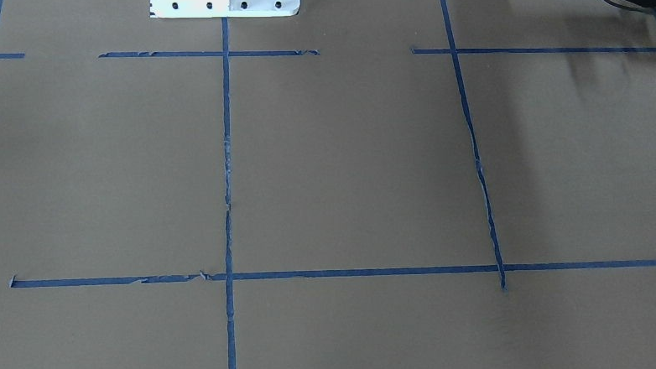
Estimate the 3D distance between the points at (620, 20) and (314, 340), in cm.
83.2
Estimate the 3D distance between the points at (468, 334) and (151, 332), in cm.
44.4
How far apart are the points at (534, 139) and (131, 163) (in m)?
0.659
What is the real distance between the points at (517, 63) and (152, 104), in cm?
63.8
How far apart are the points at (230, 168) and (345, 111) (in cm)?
21.8
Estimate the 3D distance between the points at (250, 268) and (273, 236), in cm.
6.2
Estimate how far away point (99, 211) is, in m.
0.873
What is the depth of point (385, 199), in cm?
89.7
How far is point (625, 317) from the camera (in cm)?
83.8
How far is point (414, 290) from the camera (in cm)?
84.0
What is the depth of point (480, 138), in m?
0.956
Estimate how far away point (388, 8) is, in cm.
105.6
